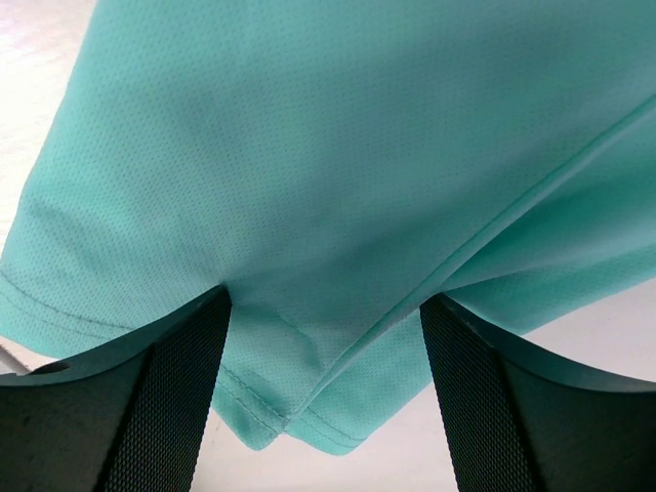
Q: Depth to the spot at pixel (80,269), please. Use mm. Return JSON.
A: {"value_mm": 138}
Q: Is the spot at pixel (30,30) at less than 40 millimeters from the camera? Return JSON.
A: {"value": false}
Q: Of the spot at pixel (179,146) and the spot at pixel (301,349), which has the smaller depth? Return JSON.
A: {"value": "spot at pixel (179,146)"}
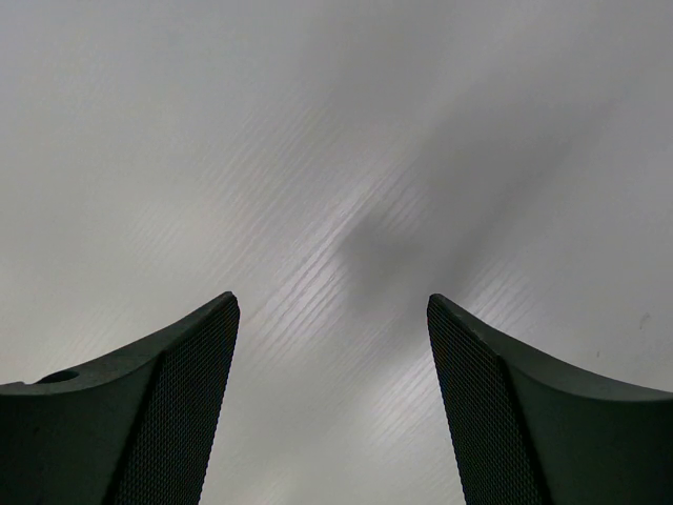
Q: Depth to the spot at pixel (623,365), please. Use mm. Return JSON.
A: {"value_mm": 209}
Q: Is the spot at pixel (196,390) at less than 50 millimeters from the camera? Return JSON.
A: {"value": false}
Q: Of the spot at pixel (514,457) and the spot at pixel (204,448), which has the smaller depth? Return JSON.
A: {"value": "spot at pixel (514,457)"}
